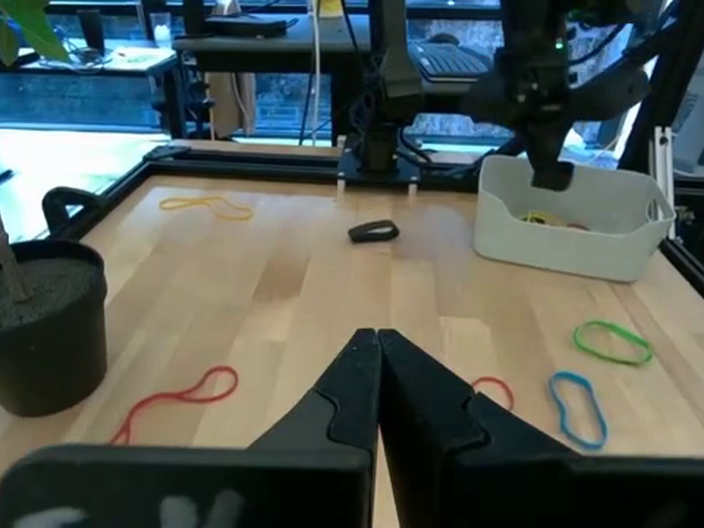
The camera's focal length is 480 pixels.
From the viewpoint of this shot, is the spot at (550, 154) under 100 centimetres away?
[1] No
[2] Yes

2

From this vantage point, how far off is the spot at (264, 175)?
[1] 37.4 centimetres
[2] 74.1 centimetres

2

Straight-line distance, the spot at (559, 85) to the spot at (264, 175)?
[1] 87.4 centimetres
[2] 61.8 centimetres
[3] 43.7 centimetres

3

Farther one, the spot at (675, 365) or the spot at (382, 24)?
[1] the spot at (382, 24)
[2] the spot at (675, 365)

1

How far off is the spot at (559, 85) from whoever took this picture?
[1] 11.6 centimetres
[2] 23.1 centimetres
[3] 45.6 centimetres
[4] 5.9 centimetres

3

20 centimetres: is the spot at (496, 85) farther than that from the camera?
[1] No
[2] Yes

2

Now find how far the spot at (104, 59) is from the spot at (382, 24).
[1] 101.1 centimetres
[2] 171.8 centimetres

2

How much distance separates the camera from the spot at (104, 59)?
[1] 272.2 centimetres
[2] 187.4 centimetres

2

